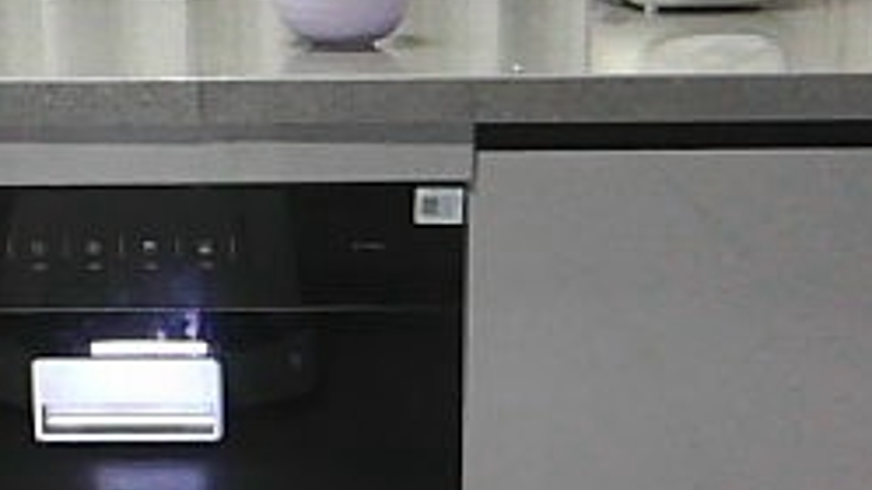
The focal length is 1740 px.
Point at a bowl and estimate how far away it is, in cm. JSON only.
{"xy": [341, 8], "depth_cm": 152.0}
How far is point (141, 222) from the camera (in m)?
1.444
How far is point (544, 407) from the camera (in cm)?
149.5
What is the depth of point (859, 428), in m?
1.499
